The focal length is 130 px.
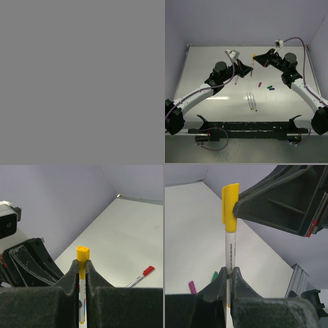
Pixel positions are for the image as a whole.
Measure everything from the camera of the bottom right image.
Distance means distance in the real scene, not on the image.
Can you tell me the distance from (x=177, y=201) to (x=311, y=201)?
556 millimetres

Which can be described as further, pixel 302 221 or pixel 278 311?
pixel 302 221

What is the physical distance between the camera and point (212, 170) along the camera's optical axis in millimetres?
736

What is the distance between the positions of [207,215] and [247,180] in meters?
0.280

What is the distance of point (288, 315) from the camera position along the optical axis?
0.032m

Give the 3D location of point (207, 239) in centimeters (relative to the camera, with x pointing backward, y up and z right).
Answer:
(-51.4, 2.6, -15.4)

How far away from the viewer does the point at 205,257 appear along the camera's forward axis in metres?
0.464

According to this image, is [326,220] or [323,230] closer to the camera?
[326,220]

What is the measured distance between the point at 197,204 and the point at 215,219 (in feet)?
0.360

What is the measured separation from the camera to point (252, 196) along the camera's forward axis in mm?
113

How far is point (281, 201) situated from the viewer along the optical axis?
0.133 metres

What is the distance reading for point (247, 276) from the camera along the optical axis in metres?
0.521

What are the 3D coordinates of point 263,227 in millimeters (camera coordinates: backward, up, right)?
(-748, 107, 93)

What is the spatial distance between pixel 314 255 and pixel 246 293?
70.1 cm

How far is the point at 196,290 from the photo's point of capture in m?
0.382

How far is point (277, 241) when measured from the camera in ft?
2.439

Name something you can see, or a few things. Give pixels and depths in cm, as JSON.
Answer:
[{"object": "grey-white pen", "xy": [230, 247], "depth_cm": 12.4}, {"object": "yellow cap", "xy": [230, 205], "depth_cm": 11.1}]

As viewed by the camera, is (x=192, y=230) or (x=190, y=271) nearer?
(x=190, y=271)
